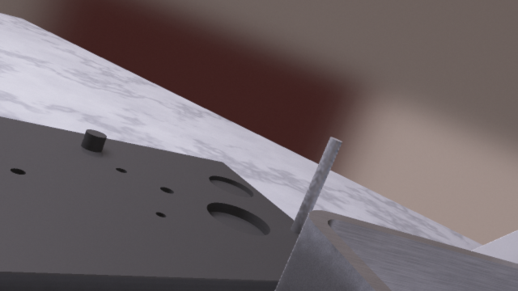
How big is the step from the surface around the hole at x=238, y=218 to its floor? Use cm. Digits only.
0.6
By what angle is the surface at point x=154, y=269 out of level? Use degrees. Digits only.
0
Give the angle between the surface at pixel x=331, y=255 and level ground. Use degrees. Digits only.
90
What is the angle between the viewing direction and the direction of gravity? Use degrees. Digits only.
80
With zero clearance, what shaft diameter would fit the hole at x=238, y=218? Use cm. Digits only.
3.8
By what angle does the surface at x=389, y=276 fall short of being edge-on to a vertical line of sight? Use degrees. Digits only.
0
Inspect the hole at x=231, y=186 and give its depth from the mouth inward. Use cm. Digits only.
0.3
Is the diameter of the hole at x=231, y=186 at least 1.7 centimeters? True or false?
true
